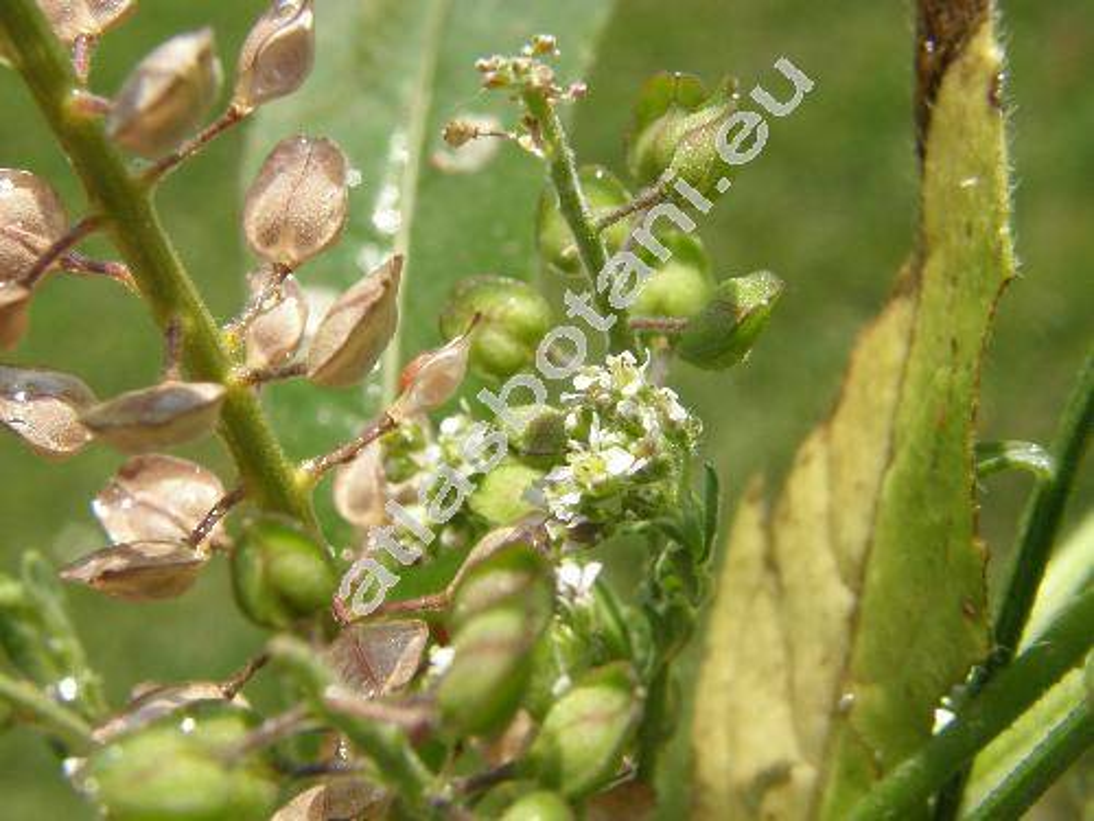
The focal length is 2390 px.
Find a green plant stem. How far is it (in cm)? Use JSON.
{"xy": [576, 209], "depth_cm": 9.7}
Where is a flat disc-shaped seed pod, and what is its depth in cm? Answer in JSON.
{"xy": [138, 570], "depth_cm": 9.0}
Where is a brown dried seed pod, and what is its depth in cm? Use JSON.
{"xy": [156, 417], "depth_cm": 8.5}
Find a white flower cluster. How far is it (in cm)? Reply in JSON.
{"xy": [620, 447], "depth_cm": 9.5}
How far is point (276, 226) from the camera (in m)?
0.097
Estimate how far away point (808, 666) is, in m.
0.110
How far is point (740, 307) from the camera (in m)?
0.097
